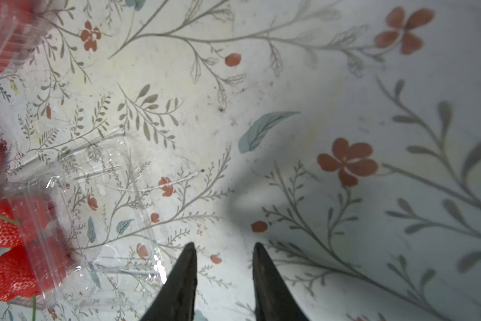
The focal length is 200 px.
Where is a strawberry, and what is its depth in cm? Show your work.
Position in the image: (12, 277)
Edges: (3, 254), (18, 295)
Size in pixels = sqrt((18 - 3)**2 + (295 - 254)**2) = 44 px
Physical size ~ 3.8 cm
Depth = focal length * physical size / size in pixels = 200 * 3.8 / 44 = 17.3 cm
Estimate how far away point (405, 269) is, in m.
0.079
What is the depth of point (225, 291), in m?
0.119
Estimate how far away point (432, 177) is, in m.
0.071
